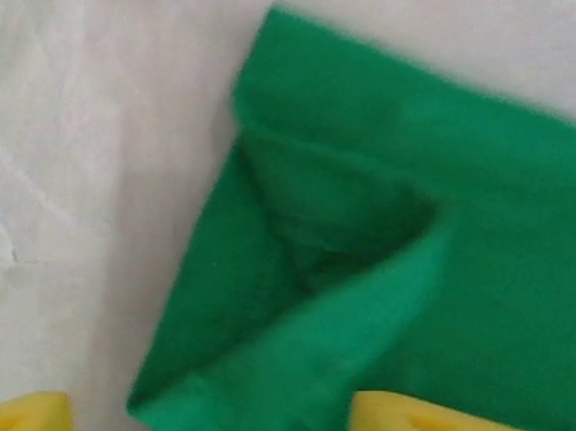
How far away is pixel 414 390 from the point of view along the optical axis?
160 millimetres

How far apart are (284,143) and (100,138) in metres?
0.04

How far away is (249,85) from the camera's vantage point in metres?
0.16

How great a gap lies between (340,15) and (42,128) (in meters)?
0.08

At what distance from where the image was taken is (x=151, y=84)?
15.1cm

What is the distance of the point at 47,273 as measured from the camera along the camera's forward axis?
0.15 metres

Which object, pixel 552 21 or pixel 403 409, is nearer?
pixel 403 409

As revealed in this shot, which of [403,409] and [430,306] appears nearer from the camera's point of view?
[403,409]

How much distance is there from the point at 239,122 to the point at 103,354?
0.07 meters

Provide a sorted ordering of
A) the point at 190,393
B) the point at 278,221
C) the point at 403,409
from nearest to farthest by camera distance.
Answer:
the point at 403,409 < the point at 190,393 < the point at 278,221

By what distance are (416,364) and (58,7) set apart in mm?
124

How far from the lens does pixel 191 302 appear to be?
5.95 inches

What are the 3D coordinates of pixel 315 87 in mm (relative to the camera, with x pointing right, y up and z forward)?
(7, 32, 160)

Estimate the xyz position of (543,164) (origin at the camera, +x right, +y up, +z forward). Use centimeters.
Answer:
(6.5, 1.3, 17.0)

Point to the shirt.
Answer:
(425, 282)

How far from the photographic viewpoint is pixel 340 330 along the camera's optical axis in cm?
14.1

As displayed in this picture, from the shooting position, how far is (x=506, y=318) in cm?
16.7

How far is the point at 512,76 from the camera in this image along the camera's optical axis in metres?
0.17
